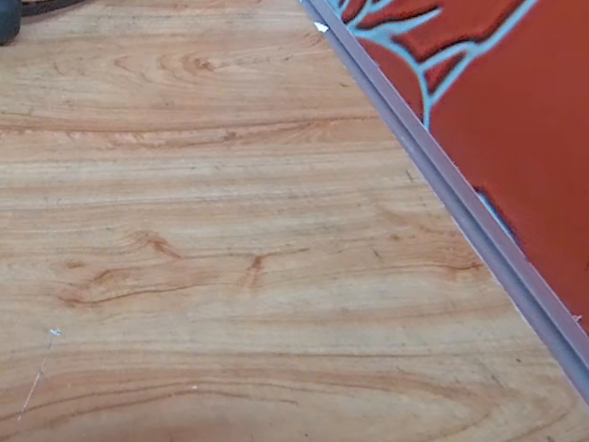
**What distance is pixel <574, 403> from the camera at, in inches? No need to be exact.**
Pixel <574, 403> sits about 11 in away.

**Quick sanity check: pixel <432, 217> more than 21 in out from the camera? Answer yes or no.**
no

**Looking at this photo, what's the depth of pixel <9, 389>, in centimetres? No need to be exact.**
Close to 18 cm.

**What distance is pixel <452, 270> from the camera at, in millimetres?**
Depth: 295 mm.

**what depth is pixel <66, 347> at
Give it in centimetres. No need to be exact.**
The camera is 19 cm from pixel <66, 347>.

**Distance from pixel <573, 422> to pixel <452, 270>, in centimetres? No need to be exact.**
Around 6 cm, point to point.

